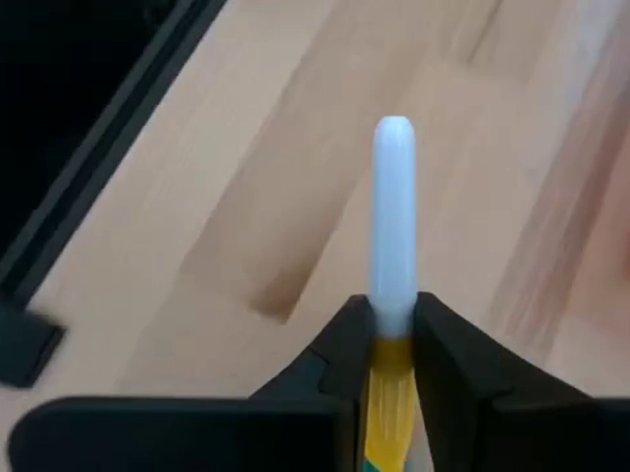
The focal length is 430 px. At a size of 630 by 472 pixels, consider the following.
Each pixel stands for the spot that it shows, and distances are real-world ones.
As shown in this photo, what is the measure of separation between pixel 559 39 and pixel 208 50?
15.6cm

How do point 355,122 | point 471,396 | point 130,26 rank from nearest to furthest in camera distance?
point 471,396
point 355,122
point 130,26

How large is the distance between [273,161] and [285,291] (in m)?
0.05

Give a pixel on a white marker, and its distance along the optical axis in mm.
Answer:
[394, 209], 87 mm

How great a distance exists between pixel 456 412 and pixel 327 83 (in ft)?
0.49

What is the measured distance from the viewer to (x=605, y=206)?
0.531 ft

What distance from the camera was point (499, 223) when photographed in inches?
6.44

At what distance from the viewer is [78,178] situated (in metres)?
0.18

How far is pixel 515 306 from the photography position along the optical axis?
6.11 inches

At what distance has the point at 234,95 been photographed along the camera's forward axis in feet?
0.60

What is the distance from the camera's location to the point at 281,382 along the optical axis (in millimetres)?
63

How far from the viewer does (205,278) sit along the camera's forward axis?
0.543 ft

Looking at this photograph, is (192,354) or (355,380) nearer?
(355,380)

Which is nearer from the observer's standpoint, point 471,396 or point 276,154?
point 471,396

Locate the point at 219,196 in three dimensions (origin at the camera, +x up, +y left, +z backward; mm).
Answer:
(16, 38, -173)

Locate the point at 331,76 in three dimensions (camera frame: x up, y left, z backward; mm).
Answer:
(69, -7, -183)

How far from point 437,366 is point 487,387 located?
19 millimetres

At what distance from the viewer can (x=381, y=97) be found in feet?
0.59
